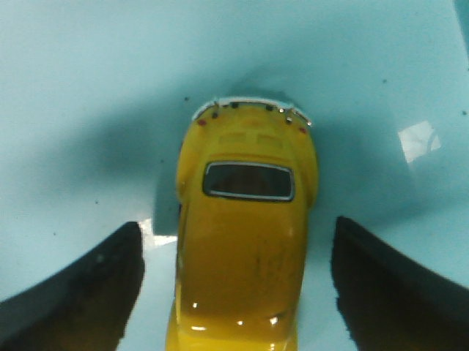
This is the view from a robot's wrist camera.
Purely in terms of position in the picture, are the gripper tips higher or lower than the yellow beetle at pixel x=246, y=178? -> lower
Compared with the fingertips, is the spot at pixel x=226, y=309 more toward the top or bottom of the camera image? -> bottom
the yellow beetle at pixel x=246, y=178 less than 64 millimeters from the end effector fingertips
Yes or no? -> yes
